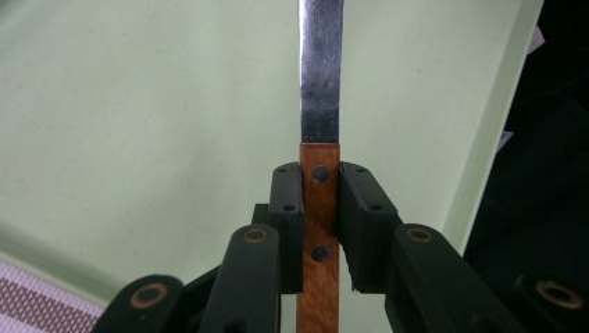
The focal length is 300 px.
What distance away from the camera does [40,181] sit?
0.438 ft

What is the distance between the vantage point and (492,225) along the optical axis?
0.226 meters

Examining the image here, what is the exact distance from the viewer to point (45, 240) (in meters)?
0.129

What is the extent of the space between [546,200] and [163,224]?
0.270 metres

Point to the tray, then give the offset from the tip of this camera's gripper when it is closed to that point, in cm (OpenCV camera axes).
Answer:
[138, 125], offset (-8.8, -2.8, 3.7)

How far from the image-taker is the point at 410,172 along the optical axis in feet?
0.638

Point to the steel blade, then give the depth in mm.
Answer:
(320, 68), 90 mm

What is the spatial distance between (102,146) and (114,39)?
0.057 m

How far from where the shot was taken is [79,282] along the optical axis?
130 mm

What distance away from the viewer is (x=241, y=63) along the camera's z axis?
0.566 ft

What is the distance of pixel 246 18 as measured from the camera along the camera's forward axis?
17.9cm

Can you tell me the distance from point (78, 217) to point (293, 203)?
11.4 cm

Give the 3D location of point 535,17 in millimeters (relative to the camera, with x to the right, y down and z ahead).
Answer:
(200, -124, 248)

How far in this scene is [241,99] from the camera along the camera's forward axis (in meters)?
0.169

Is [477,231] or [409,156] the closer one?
[409,156]

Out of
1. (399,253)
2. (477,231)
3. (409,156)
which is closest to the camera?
(399,253)

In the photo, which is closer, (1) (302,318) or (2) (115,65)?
(1) (302,318)

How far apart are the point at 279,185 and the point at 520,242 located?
0.724 ft

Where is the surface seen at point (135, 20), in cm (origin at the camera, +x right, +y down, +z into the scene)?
(-8.5, -7.8, 15.9)

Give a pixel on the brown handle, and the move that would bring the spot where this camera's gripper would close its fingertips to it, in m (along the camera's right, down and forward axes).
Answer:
(320, 208), offset (-0.002, 0.006, -0.019)
